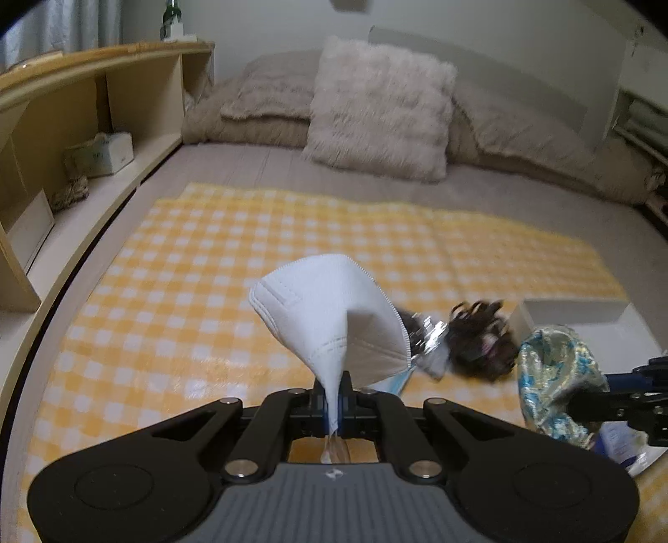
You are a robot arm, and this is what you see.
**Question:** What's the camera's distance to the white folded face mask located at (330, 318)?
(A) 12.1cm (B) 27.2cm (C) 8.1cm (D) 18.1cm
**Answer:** A

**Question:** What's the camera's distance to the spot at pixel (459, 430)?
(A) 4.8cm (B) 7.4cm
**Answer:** B

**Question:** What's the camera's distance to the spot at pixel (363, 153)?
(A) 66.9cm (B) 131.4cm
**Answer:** A

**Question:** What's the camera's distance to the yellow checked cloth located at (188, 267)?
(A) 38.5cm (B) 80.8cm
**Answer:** A

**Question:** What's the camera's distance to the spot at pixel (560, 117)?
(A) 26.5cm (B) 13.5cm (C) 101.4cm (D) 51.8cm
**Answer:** C

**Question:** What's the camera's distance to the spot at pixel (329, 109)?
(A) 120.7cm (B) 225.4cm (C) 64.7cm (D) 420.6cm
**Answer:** C

